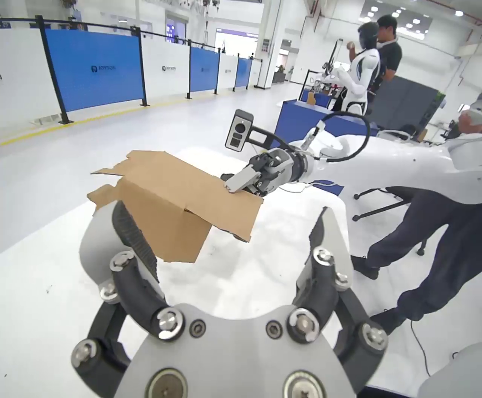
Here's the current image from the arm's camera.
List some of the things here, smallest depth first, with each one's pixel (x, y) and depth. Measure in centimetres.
- blue table: [296, 118], 123.2 cm
- white humanoid robot: [365, 68], 156.7 cm
- blue barrier panel: [92, 69], 219.2 cm
- white barrier panel: [166, 64], 318.2 cm
- blue barrier panel: [204, 63], 400.4 cm
- white barrier panel: [228, 66], 482.0 cm
- blue barrier panel: [244, 65], 550.5 cm
- white barrier panel: [256, 64], 579.3 cm

